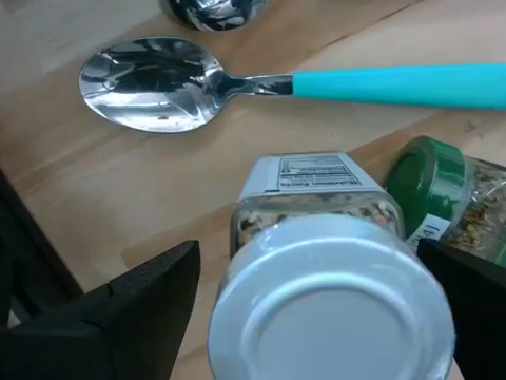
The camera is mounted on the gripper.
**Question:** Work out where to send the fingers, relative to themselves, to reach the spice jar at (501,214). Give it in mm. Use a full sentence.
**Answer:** In the tool frame, the spice jar at (501,214) is offset from the fingertips by 70 millimetres right, 7 millimetres up and 15 millimetres forward.

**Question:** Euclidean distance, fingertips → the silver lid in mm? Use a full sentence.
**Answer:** The straight-line distance between the gripper tips and the silver lid is 50 millimetres.

